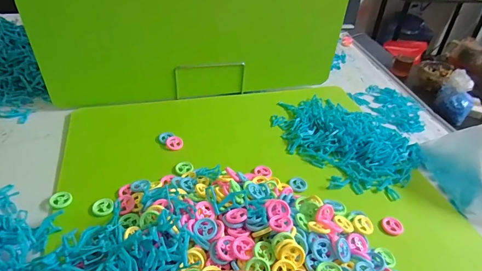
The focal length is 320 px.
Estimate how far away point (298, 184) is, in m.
0.543
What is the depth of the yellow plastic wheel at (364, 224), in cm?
47.9
